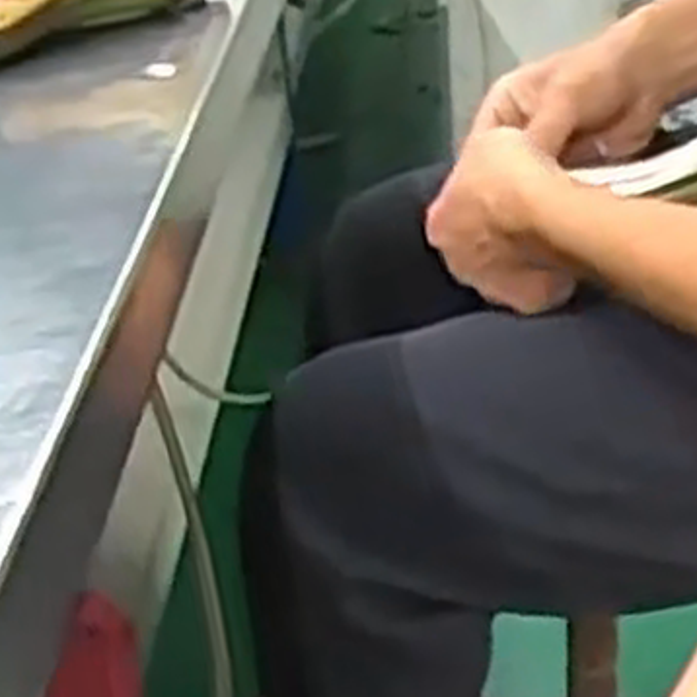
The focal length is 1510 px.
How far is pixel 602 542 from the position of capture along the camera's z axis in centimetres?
83.6

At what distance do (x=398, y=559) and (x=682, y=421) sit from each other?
0.175 meters

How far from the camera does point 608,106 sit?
39.23 inches

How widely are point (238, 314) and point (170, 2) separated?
4.214ft

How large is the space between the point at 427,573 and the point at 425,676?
0.293ft

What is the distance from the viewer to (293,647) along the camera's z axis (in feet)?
2.911

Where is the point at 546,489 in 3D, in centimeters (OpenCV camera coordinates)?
(10.6, 7.6, 81.2)

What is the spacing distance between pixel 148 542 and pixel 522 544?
62.6cm

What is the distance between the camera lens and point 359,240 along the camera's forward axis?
3.772ft

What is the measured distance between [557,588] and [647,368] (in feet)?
0.481

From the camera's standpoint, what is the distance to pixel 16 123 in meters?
0.870

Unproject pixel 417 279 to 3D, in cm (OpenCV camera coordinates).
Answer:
(5.3, -5.3, 116.2)

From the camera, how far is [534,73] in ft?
3.225

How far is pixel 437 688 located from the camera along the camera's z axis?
918 millimetres

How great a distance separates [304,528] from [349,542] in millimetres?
27

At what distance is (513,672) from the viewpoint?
1368 mm

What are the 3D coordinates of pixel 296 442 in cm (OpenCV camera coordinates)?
(-2.8, 5.1, 81.7)

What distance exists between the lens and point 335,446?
81.2cm
